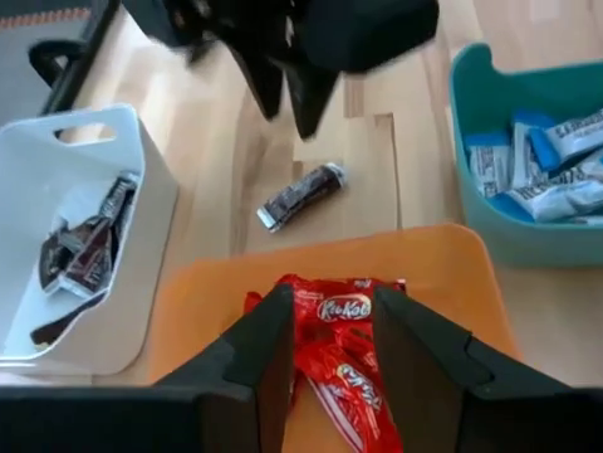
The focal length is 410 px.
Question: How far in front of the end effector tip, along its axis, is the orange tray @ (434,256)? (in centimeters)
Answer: 12.4 cm

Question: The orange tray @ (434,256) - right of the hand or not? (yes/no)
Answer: yes

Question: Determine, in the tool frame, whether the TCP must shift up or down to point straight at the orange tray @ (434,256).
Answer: down

